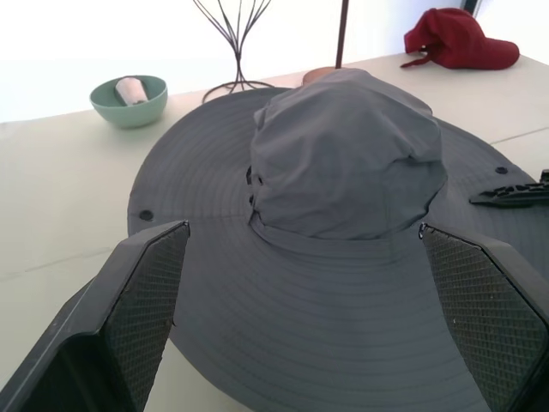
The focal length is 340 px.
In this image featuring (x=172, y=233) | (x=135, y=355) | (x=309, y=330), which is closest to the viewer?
(x=135, y=355)

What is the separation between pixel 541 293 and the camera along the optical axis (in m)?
0.063

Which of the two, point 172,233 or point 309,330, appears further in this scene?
point 309,330

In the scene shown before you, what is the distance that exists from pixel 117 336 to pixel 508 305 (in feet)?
0.248

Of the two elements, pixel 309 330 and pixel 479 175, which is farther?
pixel 479 175

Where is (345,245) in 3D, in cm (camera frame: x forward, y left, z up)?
(25.3, -5.4, -2.8)

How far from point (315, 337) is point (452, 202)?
0.176 metres

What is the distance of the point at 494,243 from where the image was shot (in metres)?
0.078

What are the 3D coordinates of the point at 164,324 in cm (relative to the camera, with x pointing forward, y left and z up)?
(8.1, 2.6, -2.8)

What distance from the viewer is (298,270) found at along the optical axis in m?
0.255

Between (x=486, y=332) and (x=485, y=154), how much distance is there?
330 mm

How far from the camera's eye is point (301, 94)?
0.897ft

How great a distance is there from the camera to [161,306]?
0.079 meters

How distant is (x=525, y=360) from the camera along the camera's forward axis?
0.202ft

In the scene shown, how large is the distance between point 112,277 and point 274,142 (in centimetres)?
20.2

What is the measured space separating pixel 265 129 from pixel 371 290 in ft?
0.480

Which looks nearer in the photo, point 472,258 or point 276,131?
point 472,258

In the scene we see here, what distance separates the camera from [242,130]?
0.356 m

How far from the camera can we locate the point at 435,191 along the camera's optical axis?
0.844 feet

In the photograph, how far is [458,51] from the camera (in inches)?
27.62

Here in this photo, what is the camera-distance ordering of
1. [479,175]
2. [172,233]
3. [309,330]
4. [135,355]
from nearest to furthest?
[135,355] < [172,233] < [309,330] < [479,175]

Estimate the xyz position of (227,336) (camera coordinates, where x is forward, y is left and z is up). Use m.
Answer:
(0.216, 0.030, -0.082)

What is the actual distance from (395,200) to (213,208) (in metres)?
0.149
